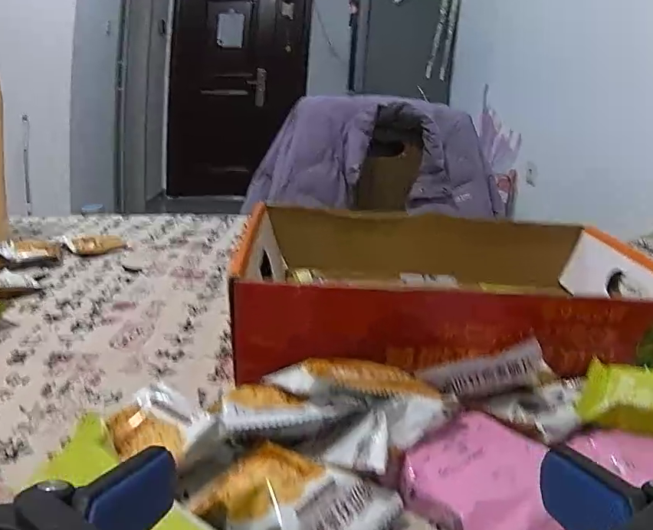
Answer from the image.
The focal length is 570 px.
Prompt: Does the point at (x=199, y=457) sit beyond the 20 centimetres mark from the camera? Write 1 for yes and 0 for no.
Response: 1

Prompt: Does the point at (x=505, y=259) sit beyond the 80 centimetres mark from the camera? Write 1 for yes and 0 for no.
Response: 0

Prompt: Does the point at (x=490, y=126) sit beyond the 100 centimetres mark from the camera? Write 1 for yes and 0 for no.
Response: 1

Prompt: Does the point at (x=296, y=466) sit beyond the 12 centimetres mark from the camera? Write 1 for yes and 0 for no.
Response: 1

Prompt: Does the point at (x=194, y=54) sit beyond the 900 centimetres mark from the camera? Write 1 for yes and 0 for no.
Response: 0

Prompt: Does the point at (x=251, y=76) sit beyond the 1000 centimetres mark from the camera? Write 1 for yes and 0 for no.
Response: 0

